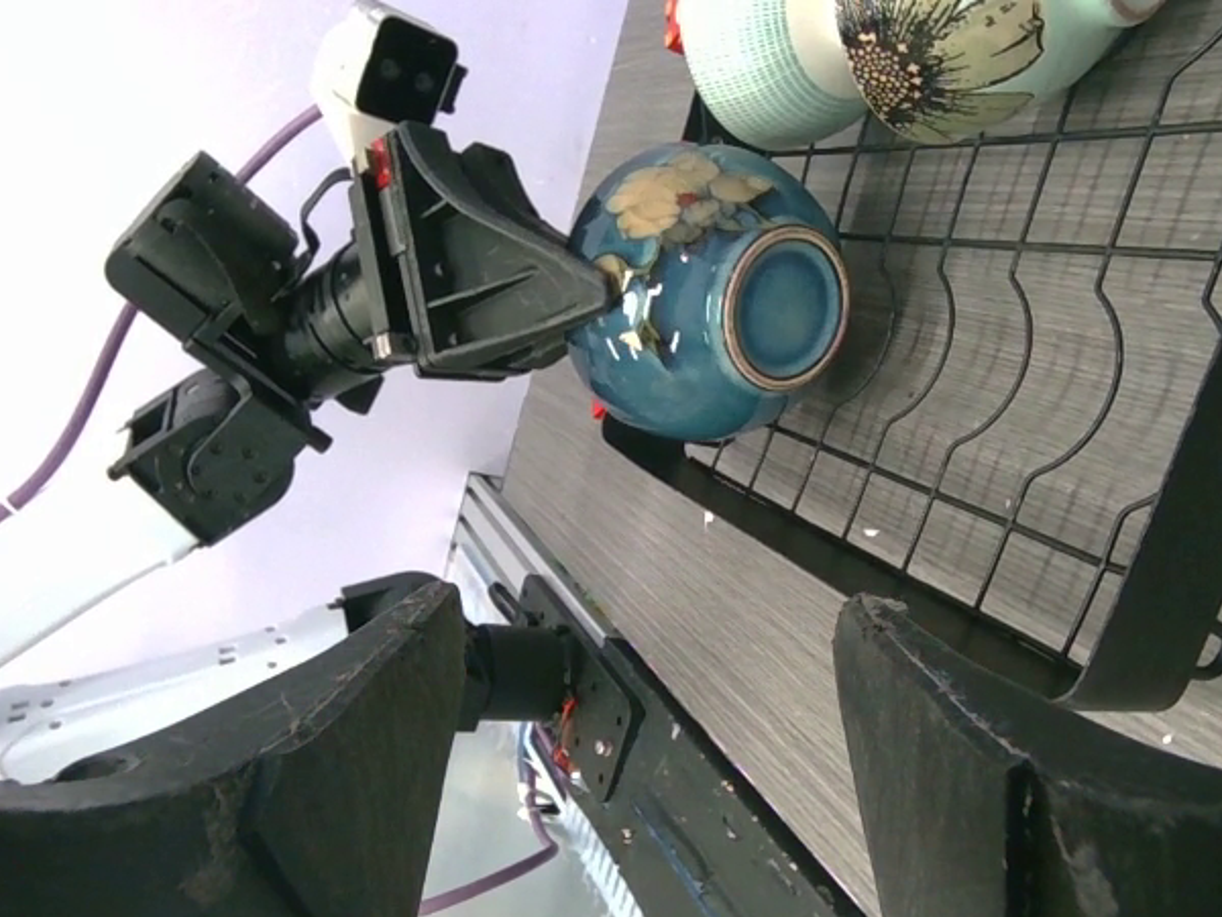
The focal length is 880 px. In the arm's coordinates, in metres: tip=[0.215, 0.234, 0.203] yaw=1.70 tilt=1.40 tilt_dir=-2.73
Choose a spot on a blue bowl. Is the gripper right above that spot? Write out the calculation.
Blue bowl: at (709, 235)
Where the gripper would land: (1128, 676)
Error right in the picture ≈ -0.095 m
Error up in the picture ≈ 0.171 m
Picture right, in the arm's axes = (cos(yaw), sin(yaw)) = (cos(1.70), sin(1.70)) = (-0.129, 0.992)
Picture up, in the arm's axes = (-sin(yaw), cos(yaw)) = (-0.992, -0.129)
Move = error right × picture right + error up × picture up = -0.095 × (-0.129, 0.992) + 0.171 × (-0.992, -0.129) = (-0.157, -0.116) m
Target = tip + move = (0.215, 0.234) + (-0.157, -0.116) = (0.058, 0.118) m
Distance to move = √((-0.157)² + (-0.116)²) = 0.195 m
Lined up (within 0.02 m)? 0.195 ≥ 0.02, so no
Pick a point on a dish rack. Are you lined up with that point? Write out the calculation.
Dish rack: at (1015, 477)
Where the gripper would land: (1128, 676)
Error right in the picture ≈ -0.057 m
Error up in the picture ≈ 0.083 m
Picture right, in the arm's axes = (cos(yaw), sin(yaw)) = (cos(1.70), sin(1.70)) = (-0.129, 0.992)
Picture up, in the arm's axes = (-sin(yaw), cos(yaw)) = (-0.992, -0.129)
Move = error right × picture right + error up × picture up = -0.057 × (-0.129, 0.992) + 0.083 × (-0.992, -0.129) = (-0.075, -0.067) m
Target = tip + move = (0.215, 0.234) + (-0.075, -0.067) = (0.140, 0.167) m
Distance to move = √((-0.075)² + (-0.067)²) = 0.101 m
Lined up (within 0.02 m)? 0.101 ≥ 0.02, so no
